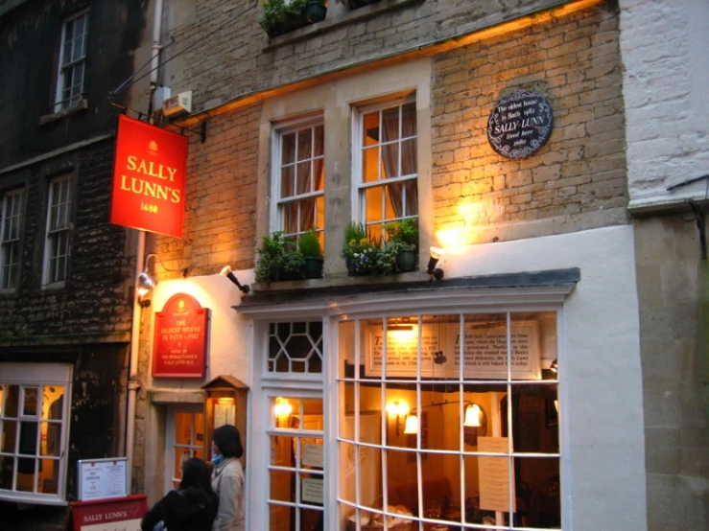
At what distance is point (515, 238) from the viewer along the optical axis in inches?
264

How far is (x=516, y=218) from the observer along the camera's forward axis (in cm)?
674

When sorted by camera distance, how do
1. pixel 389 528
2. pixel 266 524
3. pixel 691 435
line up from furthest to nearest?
pixel 266 524 > pixel 389 528 > pixel 691 435

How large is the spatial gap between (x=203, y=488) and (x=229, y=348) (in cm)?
351

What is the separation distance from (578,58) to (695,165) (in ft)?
4.97

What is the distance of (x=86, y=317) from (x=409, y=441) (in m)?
5.83

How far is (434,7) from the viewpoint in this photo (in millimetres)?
7648

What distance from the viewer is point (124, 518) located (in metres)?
8.02

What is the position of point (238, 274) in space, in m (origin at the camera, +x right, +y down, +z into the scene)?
(-1.43, 0.11, 8.74)

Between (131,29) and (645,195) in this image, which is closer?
(645,195)

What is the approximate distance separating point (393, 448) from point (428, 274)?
175cm

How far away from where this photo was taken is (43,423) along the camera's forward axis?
10727 millimetres

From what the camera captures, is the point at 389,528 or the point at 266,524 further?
the point at 266,524

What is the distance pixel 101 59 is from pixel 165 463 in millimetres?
6417

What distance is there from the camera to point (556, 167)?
656 centimetres

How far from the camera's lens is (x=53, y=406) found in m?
10.7

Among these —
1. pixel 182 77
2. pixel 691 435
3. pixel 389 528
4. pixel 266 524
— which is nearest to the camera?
pixel 691 435

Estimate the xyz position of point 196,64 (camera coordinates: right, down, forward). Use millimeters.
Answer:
(-2203, -2797, 9867)

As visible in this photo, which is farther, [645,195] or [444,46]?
[444,46]

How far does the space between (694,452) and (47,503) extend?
8771mm

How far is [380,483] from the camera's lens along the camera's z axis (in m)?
7.05

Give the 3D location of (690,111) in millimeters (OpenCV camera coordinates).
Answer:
(2802, -1285, 5918)

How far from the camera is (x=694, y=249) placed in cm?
573
